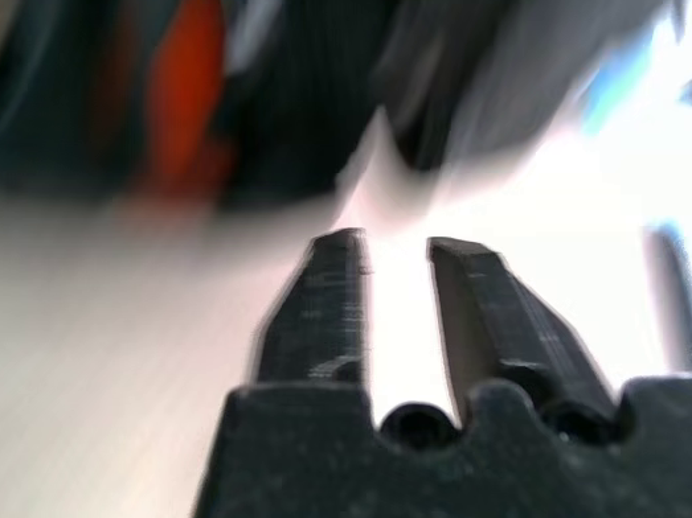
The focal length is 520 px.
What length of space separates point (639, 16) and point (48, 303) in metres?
0.168

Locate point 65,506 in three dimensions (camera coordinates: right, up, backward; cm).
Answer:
(-5.6, -5.0, -10.9)

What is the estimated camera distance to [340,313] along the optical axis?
0.074 m

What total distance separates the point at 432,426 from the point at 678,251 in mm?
439

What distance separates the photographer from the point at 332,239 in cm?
10.5

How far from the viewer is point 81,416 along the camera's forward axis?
11.7cm

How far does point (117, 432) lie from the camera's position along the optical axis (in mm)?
121

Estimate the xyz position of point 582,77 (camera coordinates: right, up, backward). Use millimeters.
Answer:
(71, 54, -152)

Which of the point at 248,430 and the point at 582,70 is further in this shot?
the point at 582,70

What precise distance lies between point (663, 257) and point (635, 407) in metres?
0.387

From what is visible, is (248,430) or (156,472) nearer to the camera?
(248,430)

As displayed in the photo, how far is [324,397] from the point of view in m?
0.063

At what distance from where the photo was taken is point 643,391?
6.2 cm

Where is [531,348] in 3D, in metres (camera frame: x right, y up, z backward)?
(0.025, -0.012, -0.071)

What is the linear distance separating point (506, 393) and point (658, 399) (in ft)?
0.057

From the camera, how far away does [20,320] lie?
0.116 meters

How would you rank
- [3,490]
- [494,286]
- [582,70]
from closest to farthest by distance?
[494,286], [3,490], [582,70]

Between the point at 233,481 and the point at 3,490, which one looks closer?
the point at 233,481

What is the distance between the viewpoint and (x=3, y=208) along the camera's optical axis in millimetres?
120

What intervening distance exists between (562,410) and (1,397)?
0.107 meters

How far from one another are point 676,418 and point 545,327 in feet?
0.064

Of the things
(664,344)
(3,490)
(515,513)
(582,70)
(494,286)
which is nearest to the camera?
(515,513)

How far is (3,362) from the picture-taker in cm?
11.1
